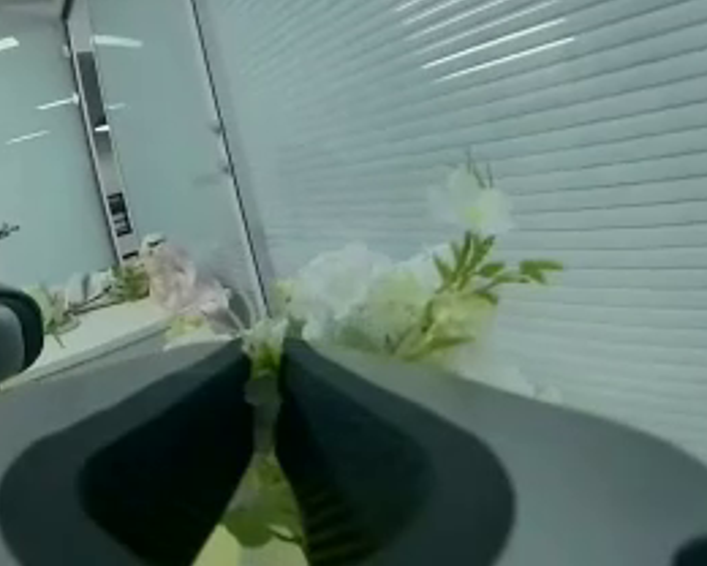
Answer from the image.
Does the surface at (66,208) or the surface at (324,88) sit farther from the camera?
The surface at (66,208)
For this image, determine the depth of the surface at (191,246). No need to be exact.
1.25m
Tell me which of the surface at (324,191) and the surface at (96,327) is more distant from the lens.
The surface at (96,327)
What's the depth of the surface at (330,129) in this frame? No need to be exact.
0.66m
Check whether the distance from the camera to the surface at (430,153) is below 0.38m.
No
